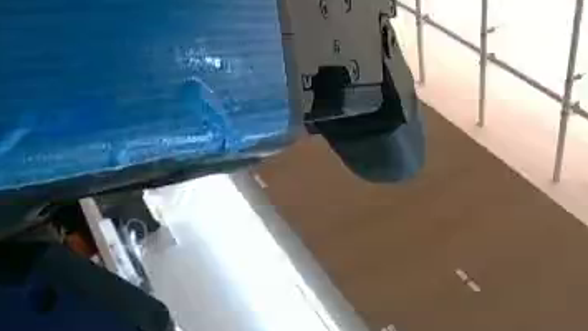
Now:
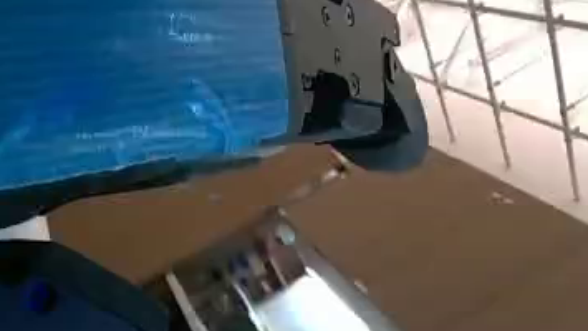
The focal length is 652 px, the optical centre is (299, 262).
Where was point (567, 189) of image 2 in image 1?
[473, 112]
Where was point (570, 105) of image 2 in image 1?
[491, 28]
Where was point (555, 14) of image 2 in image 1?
out of view
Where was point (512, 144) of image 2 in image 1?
[429, 60]
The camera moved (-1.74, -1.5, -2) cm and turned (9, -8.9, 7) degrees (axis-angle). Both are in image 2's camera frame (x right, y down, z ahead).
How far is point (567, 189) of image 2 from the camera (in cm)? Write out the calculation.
In image 1: (473, 112)
Lens distortion: small
Corrected for the turn = (473, 112) rotated by (-9, 8.9, -7) degrees = (566, 185)
Parallax in y = 185 - 189 = -4 px, too small to triangulate
Depth by eye ≈ 339.9 cm
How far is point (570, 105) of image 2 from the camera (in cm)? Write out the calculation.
In image 1: (491, 28)
Lens distortion: small
Corrected for the turn = (491, 28) rotated by (-9, 8.9, -7) degrees = (570, 101)
Parallax in y = 101 - 105 = -4 px, too small to triangulate
Depth by eye ≈ 341.2 cm
